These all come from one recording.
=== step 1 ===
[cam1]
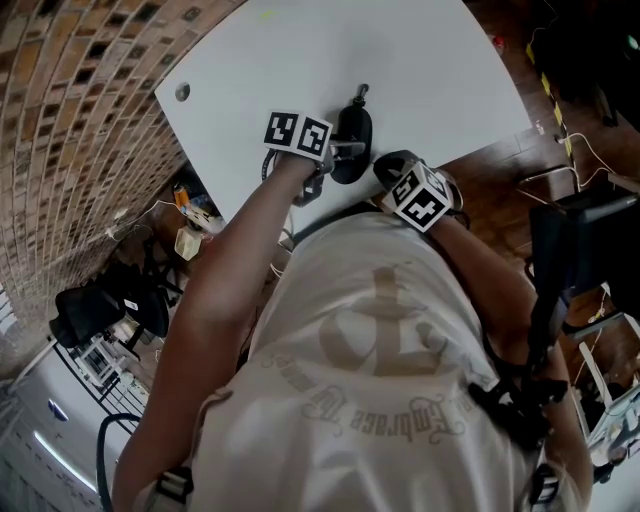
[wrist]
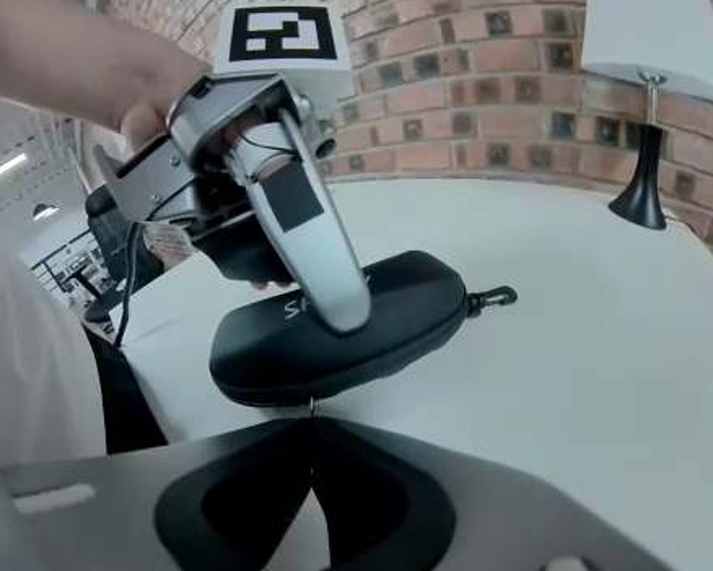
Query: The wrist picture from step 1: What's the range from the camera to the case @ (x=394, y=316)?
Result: 5.2 inches from the camera.
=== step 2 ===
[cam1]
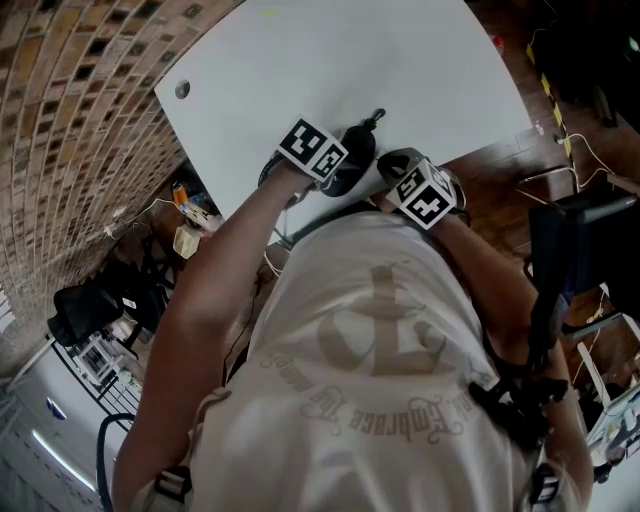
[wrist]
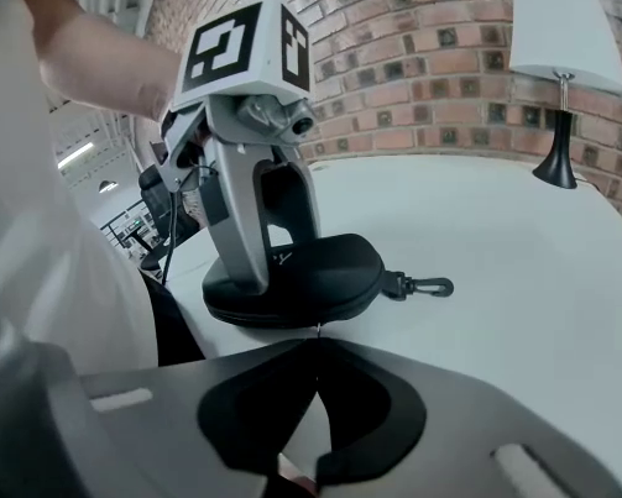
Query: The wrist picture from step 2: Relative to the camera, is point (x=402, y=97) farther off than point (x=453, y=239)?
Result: yes
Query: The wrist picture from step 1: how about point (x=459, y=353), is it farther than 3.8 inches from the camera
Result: yes
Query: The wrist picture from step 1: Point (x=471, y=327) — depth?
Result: Approximately 6.8 inches.
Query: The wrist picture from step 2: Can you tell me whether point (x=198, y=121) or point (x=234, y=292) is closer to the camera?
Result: Point (x=198, y=121) is closer.
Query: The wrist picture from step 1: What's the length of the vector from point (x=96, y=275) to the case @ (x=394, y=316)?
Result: About 152.2 inches, straight-line.
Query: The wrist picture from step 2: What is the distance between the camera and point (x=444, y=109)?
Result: About 12.8 inches.
